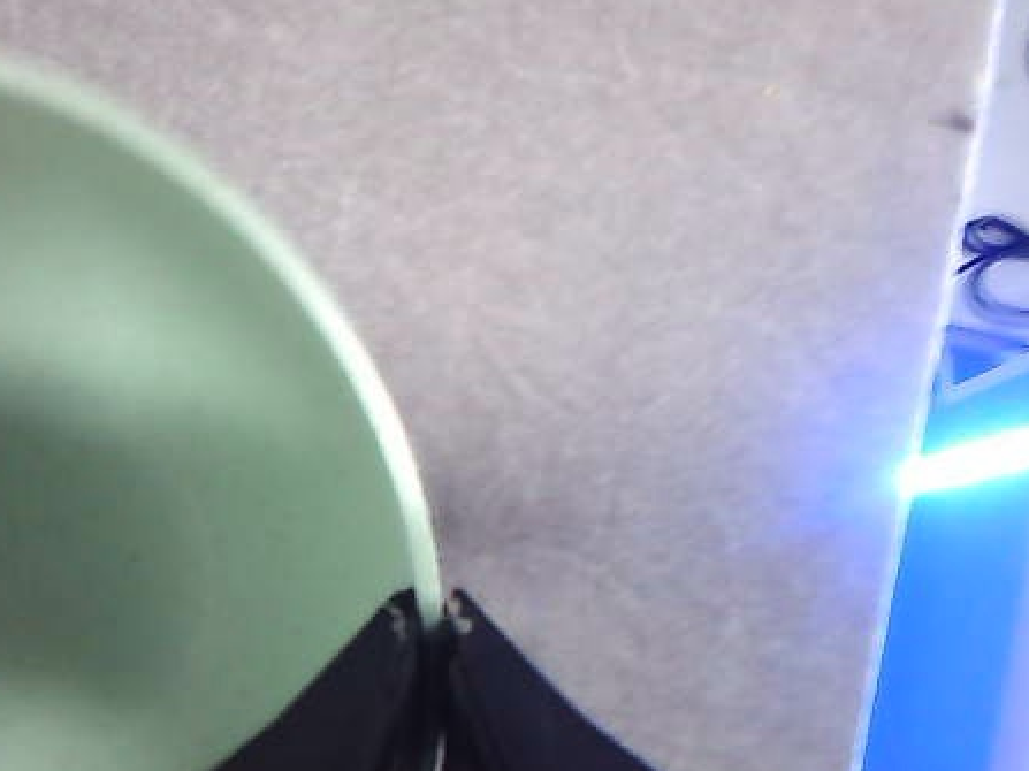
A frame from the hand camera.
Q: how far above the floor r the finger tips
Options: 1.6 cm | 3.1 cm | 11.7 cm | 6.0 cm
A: 11.7 cm
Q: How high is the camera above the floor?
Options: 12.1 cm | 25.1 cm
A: 25.1 cm
